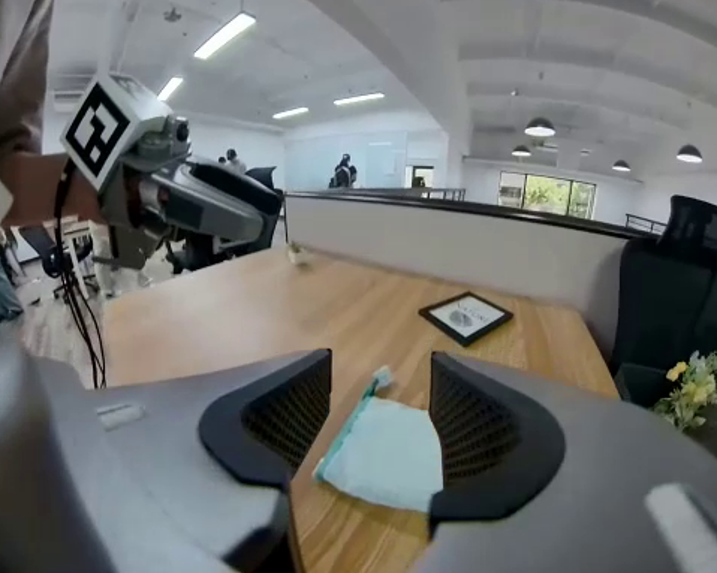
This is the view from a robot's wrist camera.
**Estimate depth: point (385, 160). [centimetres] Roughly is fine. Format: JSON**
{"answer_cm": 495}

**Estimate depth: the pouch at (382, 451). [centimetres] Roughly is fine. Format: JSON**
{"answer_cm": 25}

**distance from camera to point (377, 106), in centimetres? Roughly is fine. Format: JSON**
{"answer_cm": 458}

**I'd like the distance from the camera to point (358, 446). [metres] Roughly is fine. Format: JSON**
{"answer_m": 0.26}

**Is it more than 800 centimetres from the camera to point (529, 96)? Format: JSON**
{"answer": false}

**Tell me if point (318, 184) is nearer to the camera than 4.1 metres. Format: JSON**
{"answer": false}

